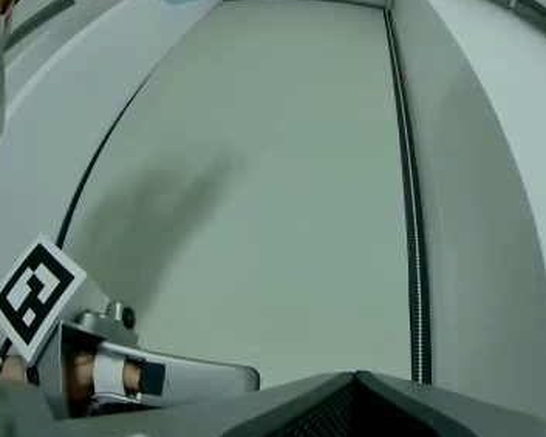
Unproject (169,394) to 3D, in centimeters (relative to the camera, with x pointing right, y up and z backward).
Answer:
(-6.9, -9.7, -11.9)

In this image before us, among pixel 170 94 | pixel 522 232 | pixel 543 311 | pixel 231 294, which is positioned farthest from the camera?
pixel 170 94

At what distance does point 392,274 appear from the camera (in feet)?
1.054

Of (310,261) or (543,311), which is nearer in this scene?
(543,311)

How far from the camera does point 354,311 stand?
0.306m

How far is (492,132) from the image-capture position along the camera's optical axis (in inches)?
7.18

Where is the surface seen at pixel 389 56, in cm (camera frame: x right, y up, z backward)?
(30.6, 51.7, -61.0)

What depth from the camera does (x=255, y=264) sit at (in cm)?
36.4

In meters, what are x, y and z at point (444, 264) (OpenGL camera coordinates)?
(0.237, -0.059, -0.263)

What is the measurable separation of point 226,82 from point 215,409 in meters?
0.671

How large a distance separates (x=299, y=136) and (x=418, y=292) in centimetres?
37.0

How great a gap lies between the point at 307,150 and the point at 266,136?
0.088 meters

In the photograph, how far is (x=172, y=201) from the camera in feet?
1.460

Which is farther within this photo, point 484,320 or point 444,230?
point 444,230

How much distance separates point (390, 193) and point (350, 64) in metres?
0.436

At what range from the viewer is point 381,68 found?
0.575 meters

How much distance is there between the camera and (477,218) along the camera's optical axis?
200 millimetres

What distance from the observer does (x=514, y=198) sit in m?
0.142

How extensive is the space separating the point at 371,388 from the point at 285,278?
10.78 inches

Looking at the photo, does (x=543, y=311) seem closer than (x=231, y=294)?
Yes

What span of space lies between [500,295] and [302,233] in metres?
0.288

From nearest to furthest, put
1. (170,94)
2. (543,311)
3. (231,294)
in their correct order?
(543,311) → (231,294) → (170,94)

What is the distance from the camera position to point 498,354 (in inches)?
4.84
